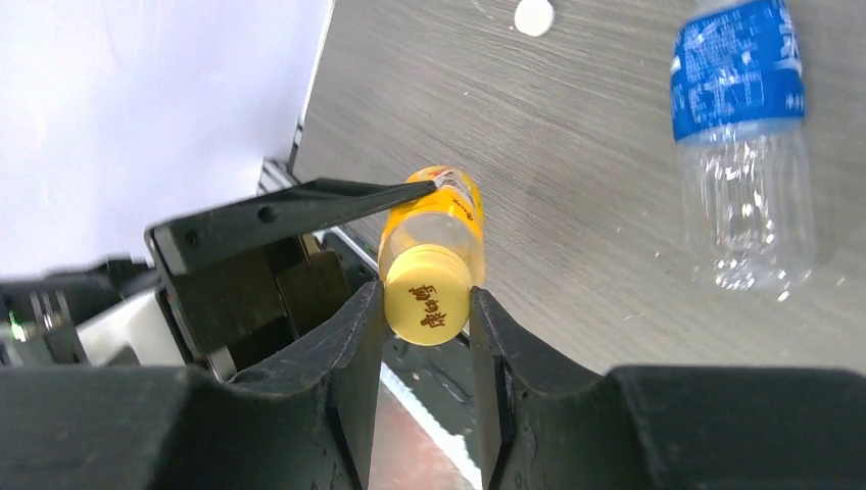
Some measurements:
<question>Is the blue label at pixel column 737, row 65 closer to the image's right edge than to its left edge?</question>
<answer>Yes</answer>
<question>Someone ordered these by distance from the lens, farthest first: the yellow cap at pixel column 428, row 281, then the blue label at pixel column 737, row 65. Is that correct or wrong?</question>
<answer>Wrong</answer>
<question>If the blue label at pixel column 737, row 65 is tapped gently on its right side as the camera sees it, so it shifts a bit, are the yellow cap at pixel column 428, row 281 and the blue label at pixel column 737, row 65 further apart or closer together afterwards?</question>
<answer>Closer together</answer>
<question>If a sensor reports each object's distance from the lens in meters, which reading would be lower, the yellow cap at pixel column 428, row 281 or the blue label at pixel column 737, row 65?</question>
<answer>The yellow cap</answer>
